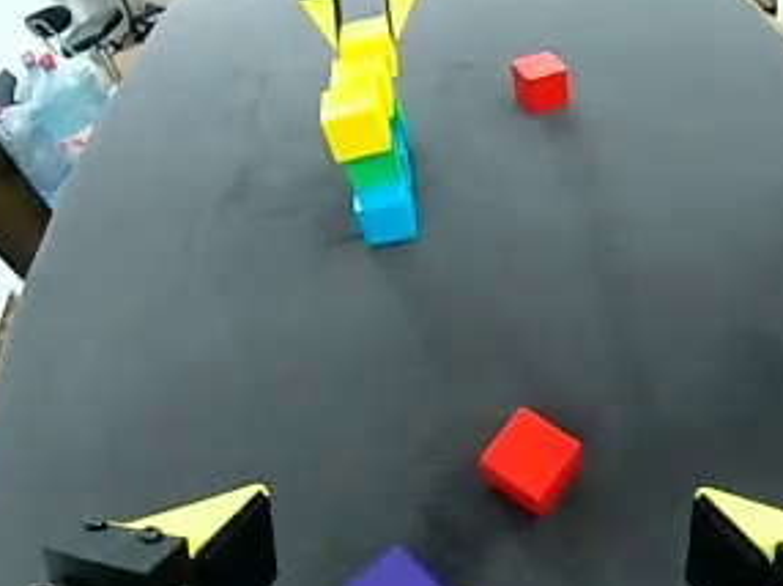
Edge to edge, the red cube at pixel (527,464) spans 1.4 inches.
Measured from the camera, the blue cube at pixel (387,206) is 12.6 inches away.
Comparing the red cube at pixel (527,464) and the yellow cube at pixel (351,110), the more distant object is the yellow cube.
